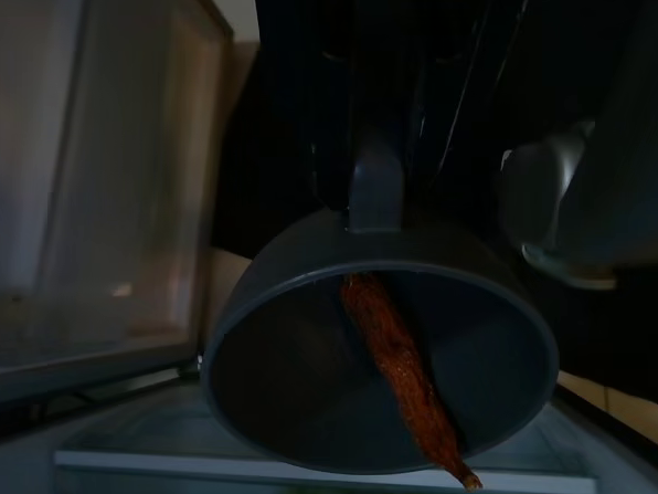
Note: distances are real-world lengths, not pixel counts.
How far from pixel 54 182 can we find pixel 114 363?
203 millimetres

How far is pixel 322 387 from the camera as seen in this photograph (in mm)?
155

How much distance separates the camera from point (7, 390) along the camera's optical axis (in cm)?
34.3

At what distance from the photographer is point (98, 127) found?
0.416m

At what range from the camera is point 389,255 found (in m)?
0.078

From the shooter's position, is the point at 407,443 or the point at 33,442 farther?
the point at 33,442

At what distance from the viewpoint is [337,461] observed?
14.0 cm

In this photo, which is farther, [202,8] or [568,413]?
[202,8]

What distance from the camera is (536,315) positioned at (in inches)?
3.38

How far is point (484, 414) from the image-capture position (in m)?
0.127

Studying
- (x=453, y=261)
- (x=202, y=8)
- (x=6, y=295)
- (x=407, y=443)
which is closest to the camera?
(x=453, y=261)

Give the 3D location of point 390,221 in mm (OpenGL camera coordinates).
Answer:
(12, 5, -85)

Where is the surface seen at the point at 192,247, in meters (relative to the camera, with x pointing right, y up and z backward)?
(-0.199, -0.001, -0.640)

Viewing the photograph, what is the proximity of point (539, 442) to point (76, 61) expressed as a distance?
0.507 meters

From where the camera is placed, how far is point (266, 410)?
5.35 inches

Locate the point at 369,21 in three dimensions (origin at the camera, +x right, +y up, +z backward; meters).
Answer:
(0.006, 0.036, -0.071)

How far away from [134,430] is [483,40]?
45.2cm

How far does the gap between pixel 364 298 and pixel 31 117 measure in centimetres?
35.4

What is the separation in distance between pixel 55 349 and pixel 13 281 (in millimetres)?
76

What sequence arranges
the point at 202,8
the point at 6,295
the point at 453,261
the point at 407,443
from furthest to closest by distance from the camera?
1. the point at 202,8
2. the point at 6,295
3. the point at 407,443
4. the point at 453,261

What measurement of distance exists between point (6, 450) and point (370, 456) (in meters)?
0.349

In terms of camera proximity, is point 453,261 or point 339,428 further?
point 339,428

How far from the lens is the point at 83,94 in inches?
15.63
